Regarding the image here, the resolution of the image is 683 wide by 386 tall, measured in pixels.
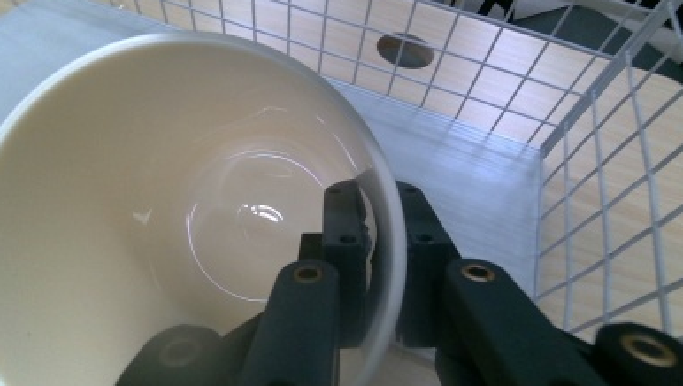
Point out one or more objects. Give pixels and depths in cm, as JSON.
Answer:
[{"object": "cream cup", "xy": [163, 216], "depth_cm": 16.6}]

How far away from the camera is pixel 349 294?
80mm

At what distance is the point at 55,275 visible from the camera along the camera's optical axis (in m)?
0.11

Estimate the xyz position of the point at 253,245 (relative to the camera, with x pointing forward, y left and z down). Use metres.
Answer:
(0.171, 0.039, 0.023)

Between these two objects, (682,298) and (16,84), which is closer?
(682,298)

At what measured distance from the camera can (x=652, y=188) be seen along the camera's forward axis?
145 mm

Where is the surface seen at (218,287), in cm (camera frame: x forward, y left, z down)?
(16.9, 5.4, 4.2)

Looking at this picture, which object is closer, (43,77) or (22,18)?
(43,77)

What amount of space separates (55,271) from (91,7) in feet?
0.89

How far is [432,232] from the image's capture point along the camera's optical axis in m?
0.09

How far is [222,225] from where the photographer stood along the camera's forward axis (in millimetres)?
173

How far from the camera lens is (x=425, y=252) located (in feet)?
0.27

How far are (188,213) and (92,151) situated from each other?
0.05 metres

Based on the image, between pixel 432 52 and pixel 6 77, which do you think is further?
pixel 432 52

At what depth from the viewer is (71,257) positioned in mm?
123

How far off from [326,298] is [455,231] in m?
0.16

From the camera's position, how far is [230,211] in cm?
17.3

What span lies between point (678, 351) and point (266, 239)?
141 mm
